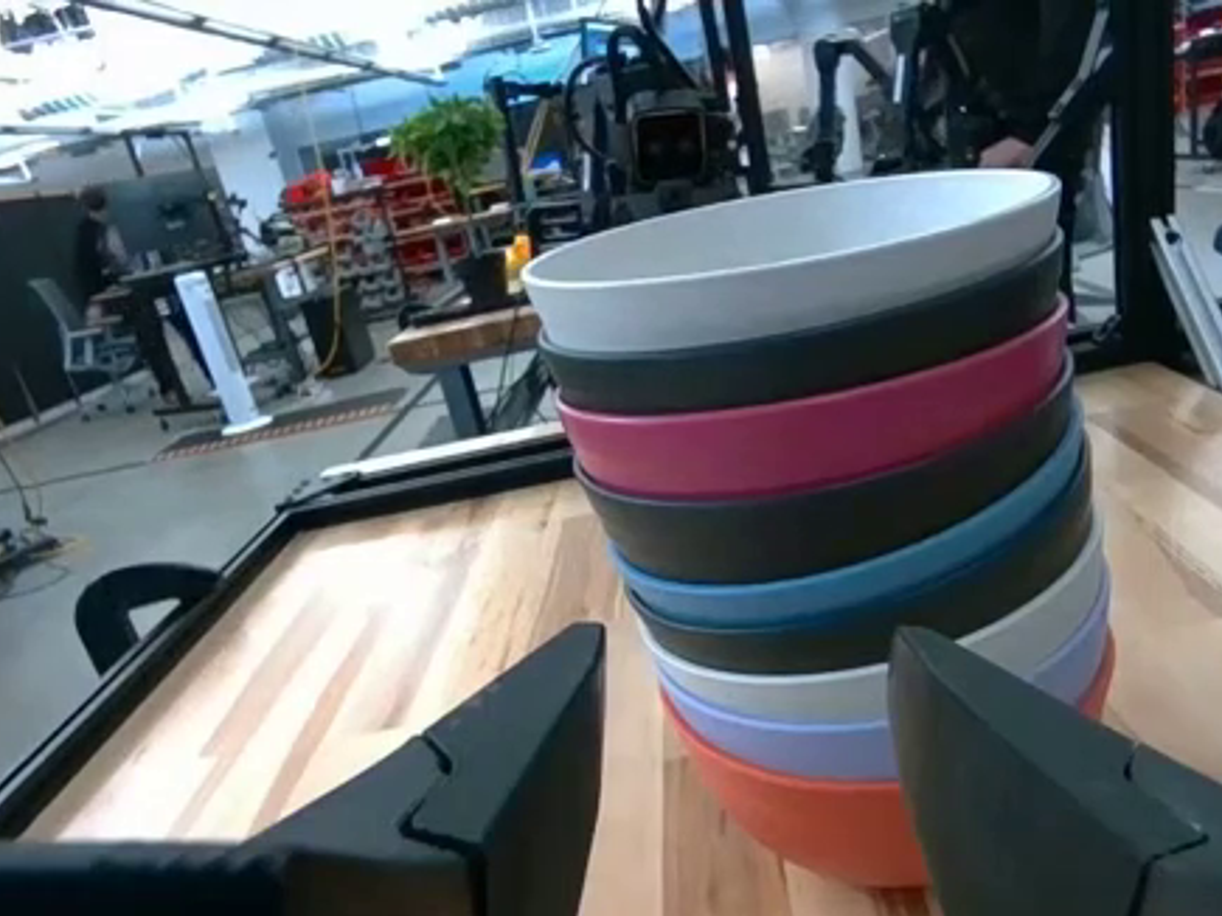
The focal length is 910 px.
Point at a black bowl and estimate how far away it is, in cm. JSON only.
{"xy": [894, 341], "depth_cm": 20.2}
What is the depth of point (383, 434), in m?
4.565
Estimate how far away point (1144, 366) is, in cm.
73.4
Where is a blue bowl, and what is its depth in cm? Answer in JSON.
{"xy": [720, 605], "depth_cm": 24.2}
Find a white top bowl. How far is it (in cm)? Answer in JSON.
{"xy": [633, 299], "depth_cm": 20.7}
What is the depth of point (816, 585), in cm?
23.0
